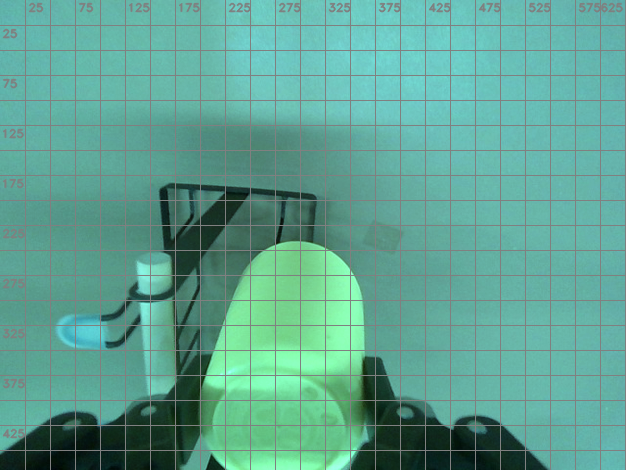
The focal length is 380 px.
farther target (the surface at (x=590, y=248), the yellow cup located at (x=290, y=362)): surface at (x=590, y=248)
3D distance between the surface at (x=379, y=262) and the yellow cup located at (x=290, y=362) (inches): 9
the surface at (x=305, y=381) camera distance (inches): 5
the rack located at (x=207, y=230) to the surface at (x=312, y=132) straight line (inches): 5
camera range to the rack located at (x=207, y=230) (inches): 9
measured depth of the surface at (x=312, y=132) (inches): 12
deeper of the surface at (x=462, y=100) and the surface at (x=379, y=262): surface at (x=379, y=262)
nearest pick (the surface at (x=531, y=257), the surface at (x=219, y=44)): surface at (x=219, y=44)
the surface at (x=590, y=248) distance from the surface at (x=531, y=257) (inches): 2
